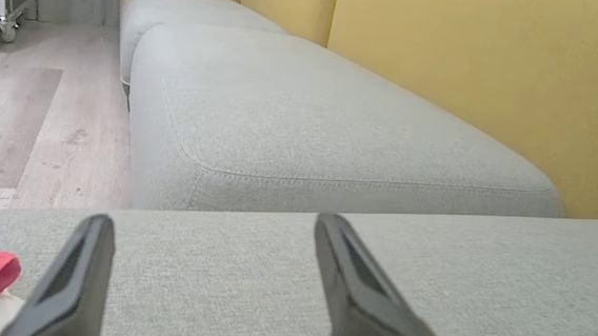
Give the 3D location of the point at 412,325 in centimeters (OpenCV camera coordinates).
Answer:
(1.6, 2.3, 7.7)

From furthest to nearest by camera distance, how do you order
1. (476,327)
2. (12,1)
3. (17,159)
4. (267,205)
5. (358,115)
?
(12,1) > (17,159) > (358,115) > (267,205) > (476,327)

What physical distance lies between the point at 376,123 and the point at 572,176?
11.72 inches

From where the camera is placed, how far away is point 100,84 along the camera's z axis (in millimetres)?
1993

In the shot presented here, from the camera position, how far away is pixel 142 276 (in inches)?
11.55

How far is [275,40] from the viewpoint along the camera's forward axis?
4.721 feet

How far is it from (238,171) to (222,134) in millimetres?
79

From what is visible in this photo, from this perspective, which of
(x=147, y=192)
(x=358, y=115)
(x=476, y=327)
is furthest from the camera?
(x=358, y=115)

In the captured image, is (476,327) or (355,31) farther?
(355,31)

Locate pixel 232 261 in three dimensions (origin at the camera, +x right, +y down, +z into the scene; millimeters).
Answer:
(-43, 61, 331)

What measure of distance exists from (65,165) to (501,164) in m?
1.004

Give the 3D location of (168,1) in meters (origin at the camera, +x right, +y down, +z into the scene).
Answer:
(-0.507, -0.654, 1.993)

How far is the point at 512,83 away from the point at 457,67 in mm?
155

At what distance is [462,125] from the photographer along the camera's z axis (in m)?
0.919

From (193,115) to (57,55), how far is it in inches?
76.66

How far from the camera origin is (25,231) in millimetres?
325

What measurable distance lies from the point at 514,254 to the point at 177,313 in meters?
0.279

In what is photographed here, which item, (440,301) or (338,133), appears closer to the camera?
(440,301)

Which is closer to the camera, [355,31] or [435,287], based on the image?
[435,287]

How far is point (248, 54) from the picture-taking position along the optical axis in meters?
1.113

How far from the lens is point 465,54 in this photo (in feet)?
3.505

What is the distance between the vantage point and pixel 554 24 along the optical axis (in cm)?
88.3

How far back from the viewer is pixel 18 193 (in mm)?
1083
